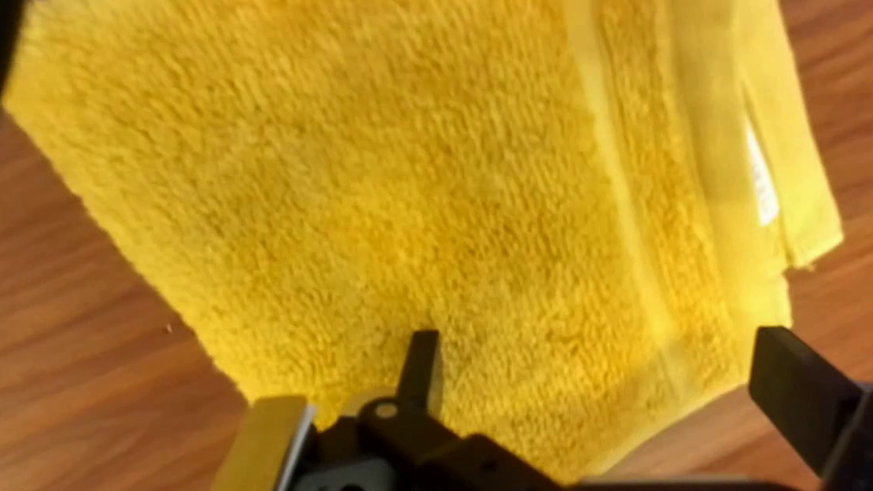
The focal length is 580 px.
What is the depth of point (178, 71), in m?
0.126
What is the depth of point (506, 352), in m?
0.162
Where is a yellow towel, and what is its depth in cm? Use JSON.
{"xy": [371, 170], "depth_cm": 14.1}
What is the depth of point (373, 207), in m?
0.144
